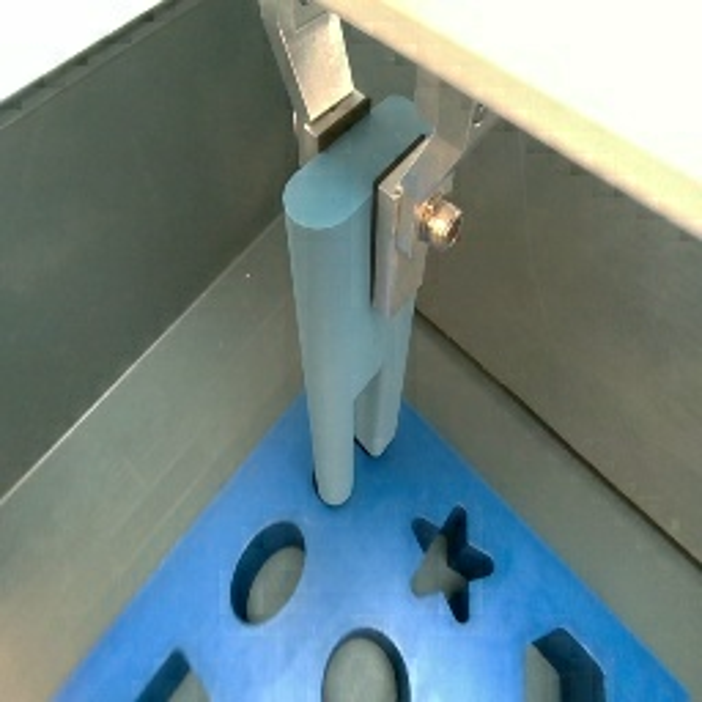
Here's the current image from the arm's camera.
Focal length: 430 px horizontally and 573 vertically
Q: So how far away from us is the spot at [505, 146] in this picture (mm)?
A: 300 millimetres or so.
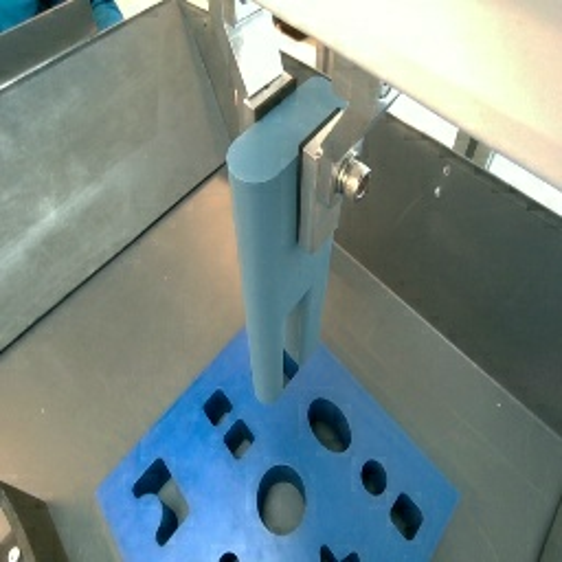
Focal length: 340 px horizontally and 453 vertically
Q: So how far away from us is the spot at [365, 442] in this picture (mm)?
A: 314 millimetres or so.
